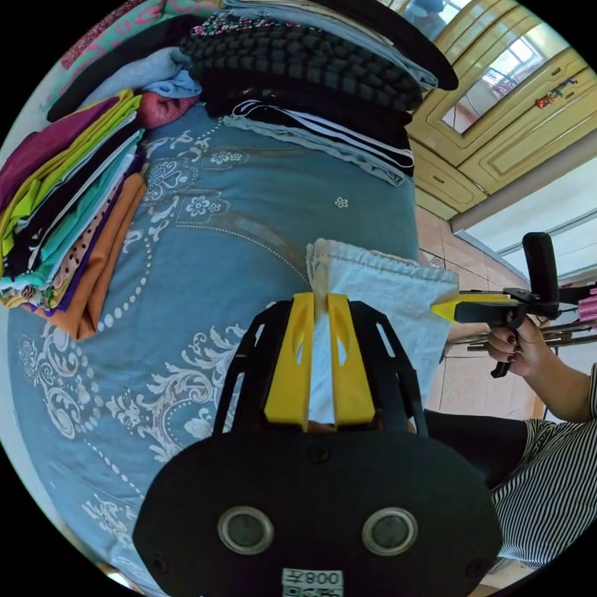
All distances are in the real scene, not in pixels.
Q1. From point (453, 160), how far is point (438, 395)?
A1. They're about 1.685 meters apart.

Q2. From point (384, 183), how far is point (345, 237)?
A2. They're about 0.231 meters apart.

Q3. From point (394, 205), how far is point (335, 176)?
A3. They're about 0.170 meters apart.

